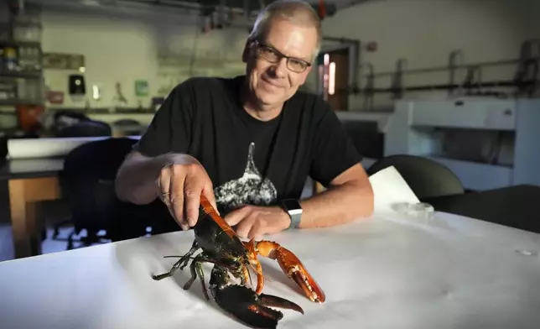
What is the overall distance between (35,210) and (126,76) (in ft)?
12.9

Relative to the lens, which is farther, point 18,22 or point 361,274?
point 18,22

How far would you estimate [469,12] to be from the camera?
12.7 ft

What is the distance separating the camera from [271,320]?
0.56m

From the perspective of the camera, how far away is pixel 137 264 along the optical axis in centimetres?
76

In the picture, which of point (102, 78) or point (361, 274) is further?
point (102, 78)

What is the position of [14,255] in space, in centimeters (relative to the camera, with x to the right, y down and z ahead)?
(-98, 35, 167)

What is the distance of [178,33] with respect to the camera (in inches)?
226

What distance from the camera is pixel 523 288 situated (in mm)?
708

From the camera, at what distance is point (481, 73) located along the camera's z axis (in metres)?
3.84

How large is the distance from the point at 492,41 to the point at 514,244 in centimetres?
335

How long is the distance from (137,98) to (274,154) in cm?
465

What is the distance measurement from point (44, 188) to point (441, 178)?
151 cm

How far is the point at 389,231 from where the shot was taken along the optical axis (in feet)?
3.30

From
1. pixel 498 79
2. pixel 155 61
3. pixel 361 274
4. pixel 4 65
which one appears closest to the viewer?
pixel 361 274

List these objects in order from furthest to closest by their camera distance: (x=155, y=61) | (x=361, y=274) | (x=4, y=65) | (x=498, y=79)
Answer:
(x=155, y=61), (x=4, y=65), (x=498, y=79), (x=361, y=274)

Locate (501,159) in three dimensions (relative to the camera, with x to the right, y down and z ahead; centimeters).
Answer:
(173, -4, 326)

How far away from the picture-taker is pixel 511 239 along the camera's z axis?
96cm

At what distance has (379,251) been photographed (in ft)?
2.85

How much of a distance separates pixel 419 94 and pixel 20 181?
3792 mm

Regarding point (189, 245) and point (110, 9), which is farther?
point (110, 9)

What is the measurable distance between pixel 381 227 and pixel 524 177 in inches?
95.7

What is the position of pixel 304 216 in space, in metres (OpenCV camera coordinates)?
(0.08, 0.12, 1.02)
